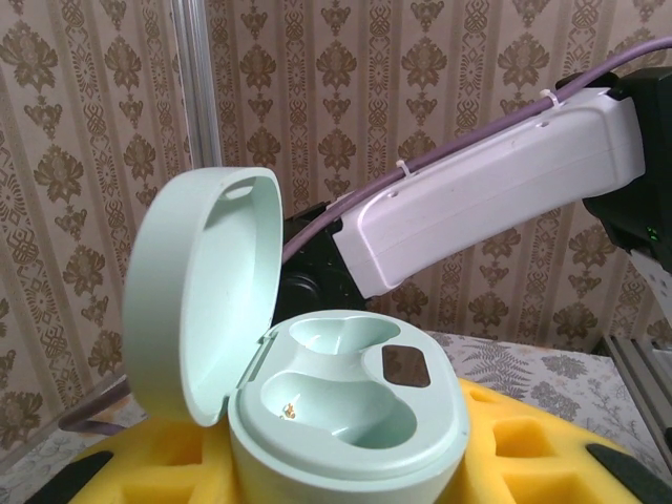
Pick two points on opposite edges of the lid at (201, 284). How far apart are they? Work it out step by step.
Physical size ~ 3.8 cm
Edges: (177, 419), (223, 168)
Apparent size = sqrt((223 - 177)**2 + (419 - 168)**2) = 255 px
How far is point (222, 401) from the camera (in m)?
0.065
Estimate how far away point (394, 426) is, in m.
0.064
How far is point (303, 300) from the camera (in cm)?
23.2
